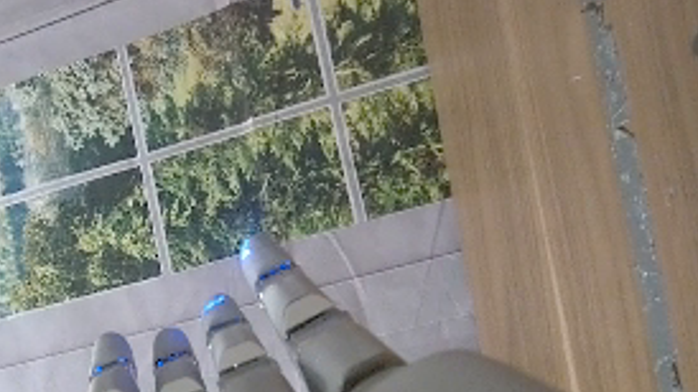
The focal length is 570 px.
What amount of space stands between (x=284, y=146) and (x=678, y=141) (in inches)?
13.88

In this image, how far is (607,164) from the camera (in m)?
0.37

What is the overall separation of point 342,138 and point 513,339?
0.23 metres

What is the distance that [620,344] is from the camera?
372mm

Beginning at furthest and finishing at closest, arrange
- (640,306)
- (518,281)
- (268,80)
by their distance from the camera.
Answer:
(268,80)
(518,281)
(640,306)

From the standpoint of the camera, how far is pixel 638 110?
0.34m

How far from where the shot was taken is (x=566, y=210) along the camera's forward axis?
1.351ft

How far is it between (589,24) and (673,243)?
0.376 ft

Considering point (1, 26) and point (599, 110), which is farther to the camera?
point (1, 26)

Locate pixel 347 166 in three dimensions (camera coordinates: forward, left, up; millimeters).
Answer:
(607, 7, 24)

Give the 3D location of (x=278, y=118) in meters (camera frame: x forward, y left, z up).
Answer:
(0.607, 0.075, 0.071)

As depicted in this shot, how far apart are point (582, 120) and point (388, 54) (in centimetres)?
27.7

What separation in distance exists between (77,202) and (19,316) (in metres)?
0.13

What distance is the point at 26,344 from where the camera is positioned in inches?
20.65

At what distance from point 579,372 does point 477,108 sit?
0.676 ft

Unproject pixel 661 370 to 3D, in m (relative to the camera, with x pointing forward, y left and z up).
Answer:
(0.342, -0.150, -0.085)

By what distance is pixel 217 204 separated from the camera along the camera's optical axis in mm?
583

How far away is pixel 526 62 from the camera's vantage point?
441 millimetres

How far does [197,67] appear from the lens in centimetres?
60.7

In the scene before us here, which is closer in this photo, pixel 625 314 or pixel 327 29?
pixel 625 314

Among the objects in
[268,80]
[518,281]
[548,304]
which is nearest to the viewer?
[548,304]

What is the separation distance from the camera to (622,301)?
36.6 cm

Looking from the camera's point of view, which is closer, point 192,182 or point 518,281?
point 518,281
